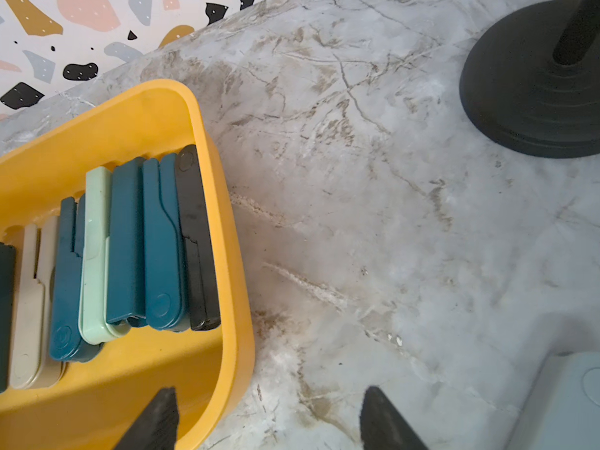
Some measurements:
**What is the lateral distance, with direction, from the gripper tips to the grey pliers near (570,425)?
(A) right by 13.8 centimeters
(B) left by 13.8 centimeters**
A

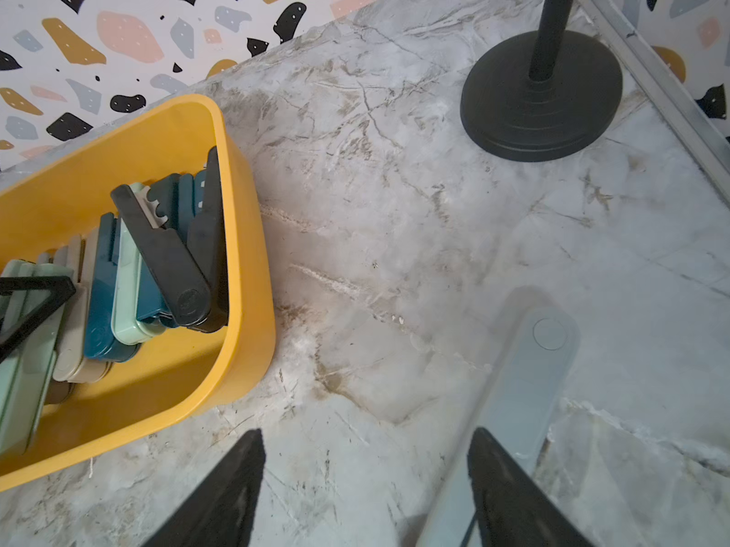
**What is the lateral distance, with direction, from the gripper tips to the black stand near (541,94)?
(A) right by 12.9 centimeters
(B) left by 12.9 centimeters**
A

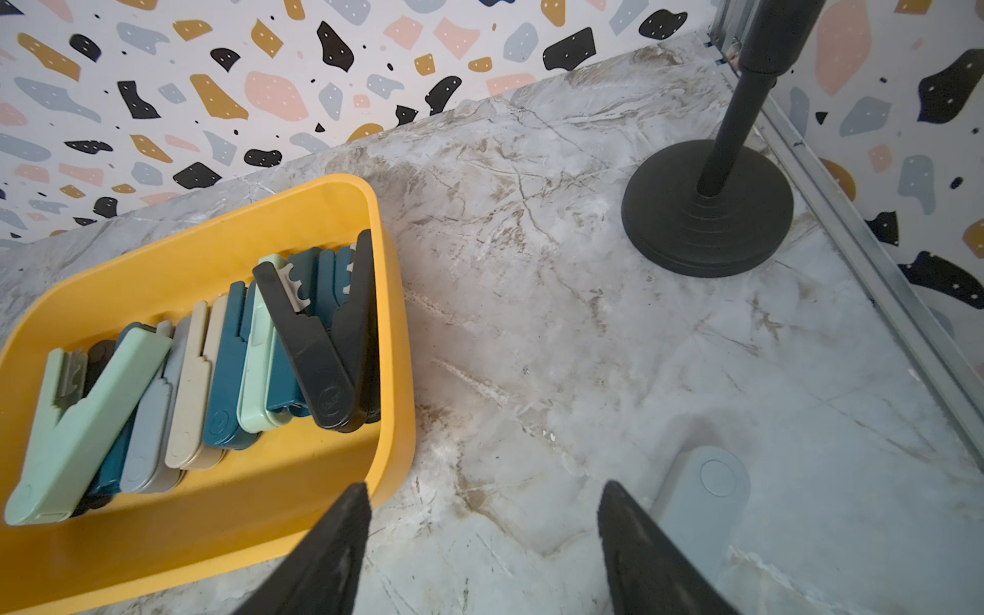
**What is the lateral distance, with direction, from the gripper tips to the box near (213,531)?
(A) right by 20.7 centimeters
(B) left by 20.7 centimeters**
B

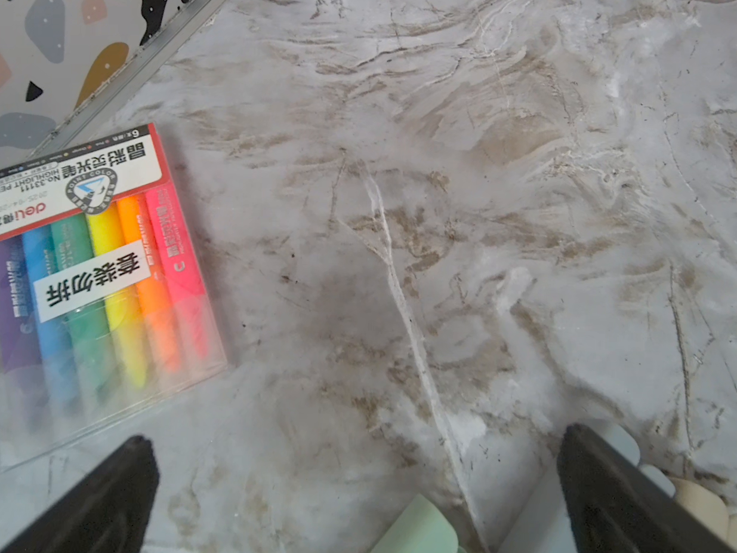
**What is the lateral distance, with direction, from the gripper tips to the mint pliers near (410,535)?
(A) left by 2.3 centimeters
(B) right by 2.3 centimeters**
B

